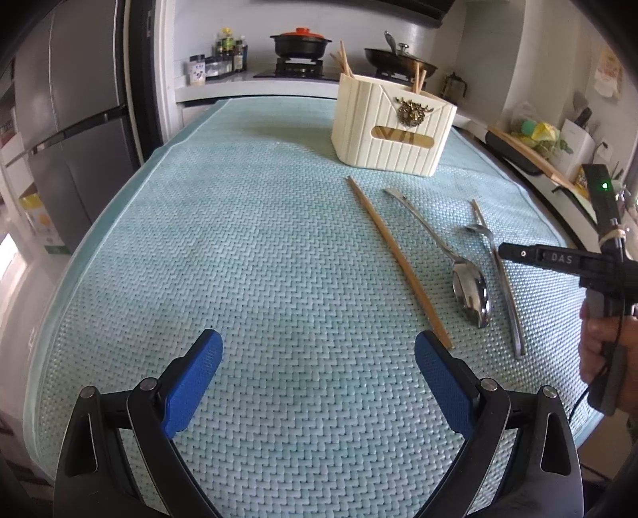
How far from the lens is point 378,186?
0.982 ft

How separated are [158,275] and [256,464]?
0.16 m

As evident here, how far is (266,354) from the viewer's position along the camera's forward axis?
0.469 feet

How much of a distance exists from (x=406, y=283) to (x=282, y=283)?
0.330ft

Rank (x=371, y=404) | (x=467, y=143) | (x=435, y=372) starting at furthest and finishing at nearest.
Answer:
(x=467, y=143)
(x=371, y=404)
(x=435, y=372)

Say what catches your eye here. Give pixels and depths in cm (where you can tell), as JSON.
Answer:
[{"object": "teal woven mat", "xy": [259, 238], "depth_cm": 21.2}, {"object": "cream utensil holder", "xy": [394, 127], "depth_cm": 27.7}, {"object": "stove", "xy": [299, 67], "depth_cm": 72.1}, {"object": "grey fridge", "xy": [80, 132]}]

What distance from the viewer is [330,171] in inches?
12.22

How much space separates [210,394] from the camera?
12.0cm

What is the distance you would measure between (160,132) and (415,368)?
877mm

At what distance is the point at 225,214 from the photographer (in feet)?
0.75

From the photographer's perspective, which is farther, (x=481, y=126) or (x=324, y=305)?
(x=481, y=126)

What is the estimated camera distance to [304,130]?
0.42 m

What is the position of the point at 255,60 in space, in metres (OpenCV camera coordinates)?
(-0.306, -1.015, 0.892)

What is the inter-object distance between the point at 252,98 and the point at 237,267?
2.129ft

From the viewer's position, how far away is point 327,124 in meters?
0.46

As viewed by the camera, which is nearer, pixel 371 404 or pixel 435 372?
pixel 435 372

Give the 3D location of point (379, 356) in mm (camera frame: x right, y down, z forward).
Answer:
(40, 60, 148)

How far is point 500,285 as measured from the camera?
20.5cm
